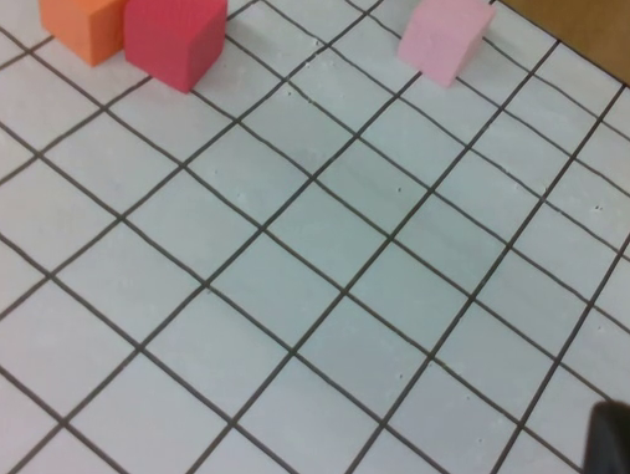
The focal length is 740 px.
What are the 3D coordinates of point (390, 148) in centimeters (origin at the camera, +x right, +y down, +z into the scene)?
(3.8, -4.4, 37.5)

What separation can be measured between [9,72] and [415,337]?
0.714ft

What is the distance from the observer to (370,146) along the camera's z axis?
37.3cm

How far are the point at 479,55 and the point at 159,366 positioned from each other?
0.840ft

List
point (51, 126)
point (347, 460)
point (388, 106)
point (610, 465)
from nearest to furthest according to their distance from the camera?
point (610, 465), point (347, 460), point (51, 126), point (388, 106)

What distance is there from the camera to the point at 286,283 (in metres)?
0.321

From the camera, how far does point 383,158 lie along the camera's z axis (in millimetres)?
371

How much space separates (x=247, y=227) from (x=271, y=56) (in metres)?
0.106

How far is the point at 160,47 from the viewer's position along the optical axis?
344mm

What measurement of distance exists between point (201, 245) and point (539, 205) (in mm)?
174

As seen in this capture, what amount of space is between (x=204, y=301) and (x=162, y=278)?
20mm

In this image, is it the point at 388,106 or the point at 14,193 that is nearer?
the point at 14,193

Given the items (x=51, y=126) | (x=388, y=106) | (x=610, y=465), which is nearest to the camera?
(x=610, y=465)

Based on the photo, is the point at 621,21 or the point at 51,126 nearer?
the point at 51,126

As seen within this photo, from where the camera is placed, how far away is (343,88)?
1.275ft

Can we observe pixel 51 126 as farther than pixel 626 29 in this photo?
No

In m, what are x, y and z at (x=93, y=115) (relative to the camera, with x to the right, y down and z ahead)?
(-0.100, -0.055, 0.343)

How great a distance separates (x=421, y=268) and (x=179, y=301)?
0.366 ft

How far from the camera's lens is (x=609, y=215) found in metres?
0.387

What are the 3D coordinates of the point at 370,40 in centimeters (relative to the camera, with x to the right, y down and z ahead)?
(3.1, -10.8, 41.2)

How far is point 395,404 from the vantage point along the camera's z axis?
0.305 metres

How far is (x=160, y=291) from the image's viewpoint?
1.003ft

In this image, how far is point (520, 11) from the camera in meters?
0.448
